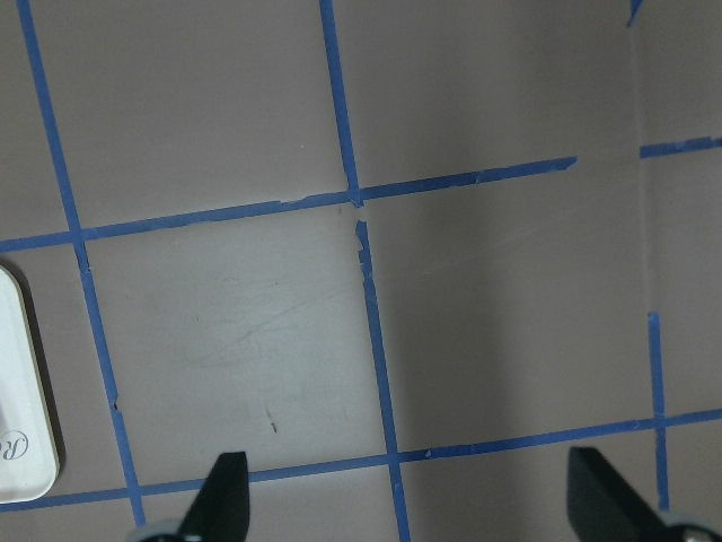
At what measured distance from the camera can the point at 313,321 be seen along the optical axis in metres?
0.460

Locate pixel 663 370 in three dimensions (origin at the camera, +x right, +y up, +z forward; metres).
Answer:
(0.267, -0.087, 0.465)

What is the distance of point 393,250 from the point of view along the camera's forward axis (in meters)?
0.449

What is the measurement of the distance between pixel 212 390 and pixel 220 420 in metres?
0.030

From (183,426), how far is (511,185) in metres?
0.360

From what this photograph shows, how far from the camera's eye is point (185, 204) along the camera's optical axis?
0.444 meters

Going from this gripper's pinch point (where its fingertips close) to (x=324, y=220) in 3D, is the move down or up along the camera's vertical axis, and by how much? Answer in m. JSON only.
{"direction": "up", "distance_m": 0.102}

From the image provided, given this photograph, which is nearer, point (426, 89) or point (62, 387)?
point (426, 89)

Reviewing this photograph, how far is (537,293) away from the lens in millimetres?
454

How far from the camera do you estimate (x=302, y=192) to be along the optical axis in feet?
1.450

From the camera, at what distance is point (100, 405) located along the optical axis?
474 mm

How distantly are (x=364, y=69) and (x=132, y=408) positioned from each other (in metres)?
0.360

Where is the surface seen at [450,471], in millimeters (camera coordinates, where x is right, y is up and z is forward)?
(80, -183, 482)

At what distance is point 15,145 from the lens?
17.20 inches

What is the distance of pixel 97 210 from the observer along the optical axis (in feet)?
1.461

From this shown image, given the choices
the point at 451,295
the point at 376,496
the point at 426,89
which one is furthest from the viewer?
the point at 376,496

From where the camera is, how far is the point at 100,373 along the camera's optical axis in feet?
1.538

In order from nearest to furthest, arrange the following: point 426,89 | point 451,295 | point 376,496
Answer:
point 426,89 < point 451,295 < point 376,496

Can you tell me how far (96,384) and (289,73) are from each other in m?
0.321

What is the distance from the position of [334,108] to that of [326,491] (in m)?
0.343

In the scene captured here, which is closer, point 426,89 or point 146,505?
point 426,89

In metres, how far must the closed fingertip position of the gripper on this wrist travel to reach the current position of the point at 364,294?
0.298

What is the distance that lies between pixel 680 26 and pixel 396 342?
347 millimetres

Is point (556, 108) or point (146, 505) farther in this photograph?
point (146, 505)

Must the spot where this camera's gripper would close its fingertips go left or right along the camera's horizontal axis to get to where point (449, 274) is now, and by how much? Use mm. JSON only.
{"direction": "right", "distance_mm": 61}

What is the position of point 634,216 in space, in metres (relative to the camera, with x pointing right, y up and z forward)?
(0.229, 0.048, 0.443)

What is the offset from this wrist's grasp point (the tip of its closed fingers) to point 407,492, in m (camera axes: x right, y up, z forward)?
(0.028, -0.146, 0.325)
